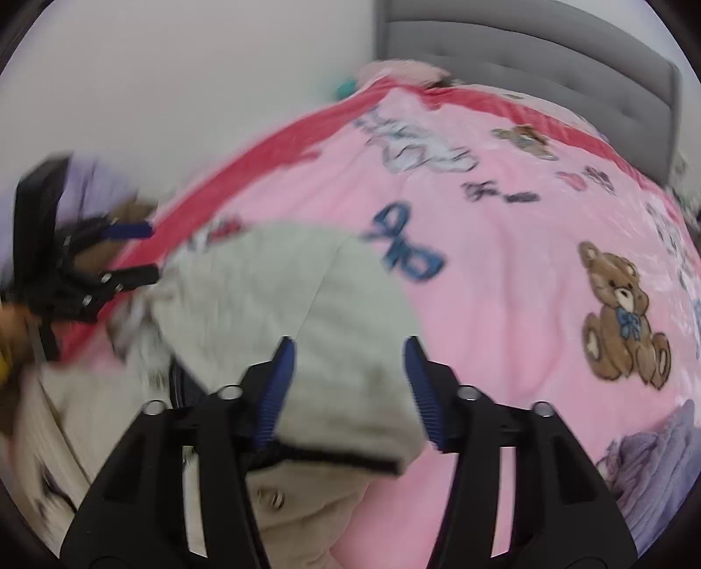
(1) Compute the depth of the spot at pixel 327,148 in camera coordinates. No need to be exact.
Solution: 19 in.
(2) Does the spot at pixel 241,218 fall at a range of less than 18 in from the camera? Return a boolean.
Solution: True
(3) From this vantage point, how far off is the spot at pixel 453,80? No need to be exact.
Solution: 34 in.
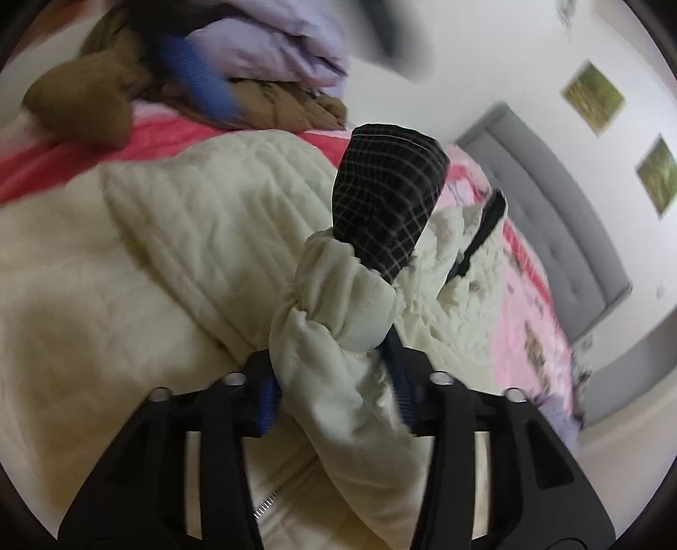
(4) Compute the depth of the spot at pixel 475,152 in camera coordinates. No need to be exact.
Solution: 55 in.
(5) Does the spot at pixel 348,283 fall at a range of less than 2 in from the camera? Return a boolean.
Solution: False
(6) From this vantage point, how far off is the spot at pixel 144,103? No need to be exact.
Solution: 9 in.
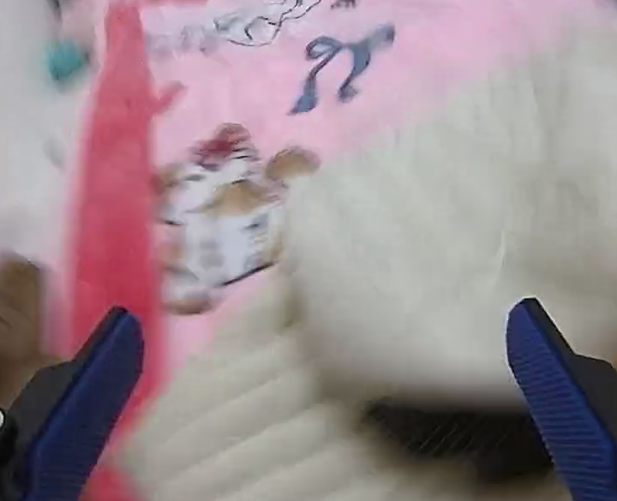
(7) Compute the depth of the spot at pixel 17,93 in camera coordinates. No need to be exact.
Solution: 42 in.
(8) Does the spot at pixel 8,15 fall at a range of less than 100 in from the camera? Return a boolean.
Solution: True
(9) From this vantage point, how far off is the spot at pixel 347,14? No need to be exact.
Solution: 28 in.
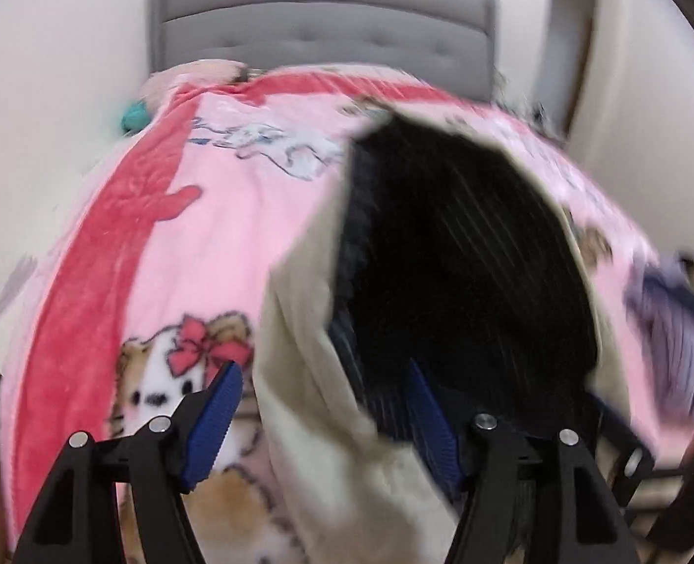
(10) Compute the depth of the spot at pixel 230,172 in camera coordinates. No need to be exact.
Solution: 16 in.
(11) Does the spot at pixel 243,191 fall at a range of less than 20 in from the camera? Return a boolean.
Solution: True
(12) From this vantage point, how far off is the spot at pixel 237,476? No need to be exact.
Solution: 6 in.
